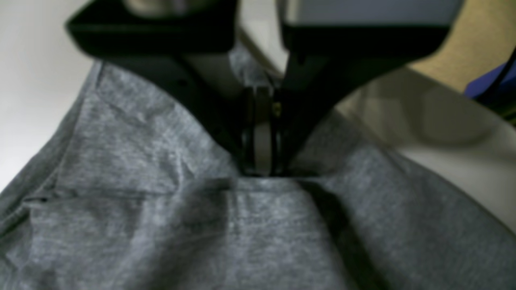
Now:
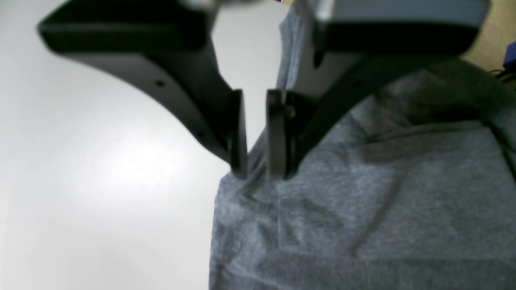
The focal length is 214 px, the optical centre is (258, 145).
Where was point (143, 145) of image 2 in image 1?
out of view
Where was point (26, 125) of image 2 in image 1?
out of view
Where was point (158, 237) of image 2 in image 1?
out of view
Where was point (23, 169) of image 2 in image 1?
out of view
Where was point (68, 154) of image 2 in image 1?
out of view
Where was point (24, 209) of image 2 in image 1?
out of view
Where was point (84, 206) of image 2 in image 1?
out of view
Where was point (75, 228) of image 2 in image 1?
out of view
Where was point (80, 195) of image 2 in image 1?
out of view
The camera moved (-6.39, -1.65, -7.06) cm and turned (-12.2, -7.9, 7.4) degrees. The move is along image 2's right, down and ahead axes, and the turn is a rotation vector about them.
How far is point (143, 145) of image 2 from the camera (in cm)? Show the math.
Match in image 1: out of view, so can't triangulate
Depth by eye ≈ 22.7 cm
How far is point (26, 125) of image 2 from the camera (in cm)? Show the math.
Match in image 1: out of view, so can't triangulate
Depth by eye ≈ 25.5 cm
